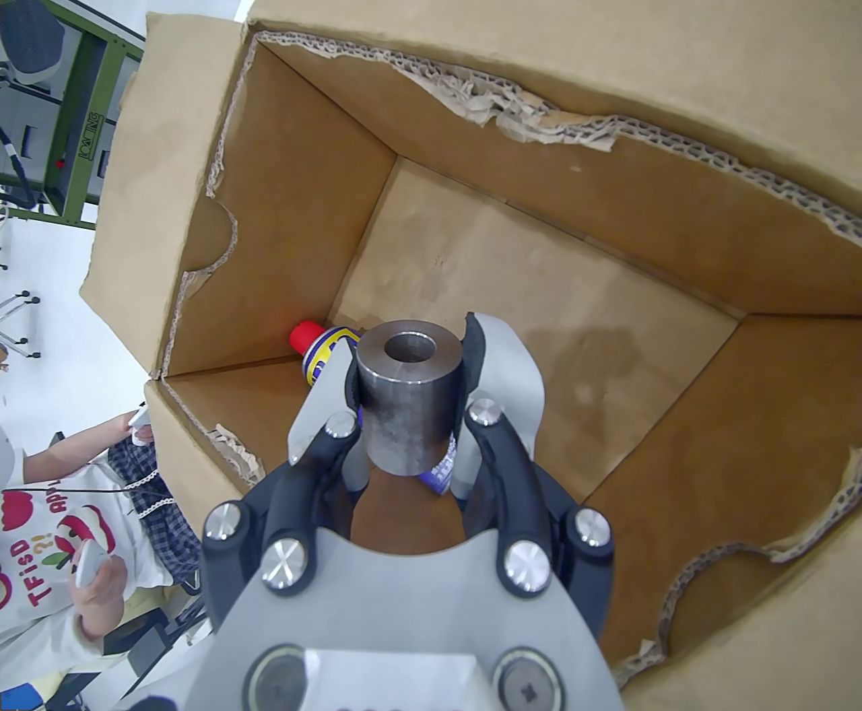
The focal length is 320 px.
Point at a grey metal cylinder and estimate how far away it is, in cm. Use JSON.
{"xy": [399, 347], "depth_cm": 12.0}
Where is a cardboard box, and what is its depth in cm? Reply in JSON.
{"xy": [642, 186], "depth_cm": 11.2}
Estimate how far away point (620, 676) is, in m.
0.105
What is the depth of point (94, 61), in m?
0.902
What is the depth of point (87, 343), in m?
1.848
